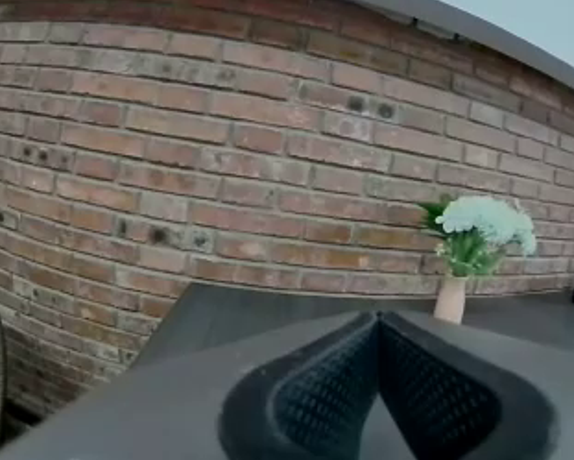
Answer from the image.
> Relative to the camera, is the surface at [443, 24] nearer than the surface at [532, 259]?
yep
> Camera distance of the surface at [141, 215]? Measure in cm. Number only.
62.9
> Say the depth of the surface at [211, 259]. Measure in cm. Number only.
64.8
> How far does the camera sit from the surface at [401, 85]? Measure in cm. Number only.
53.5
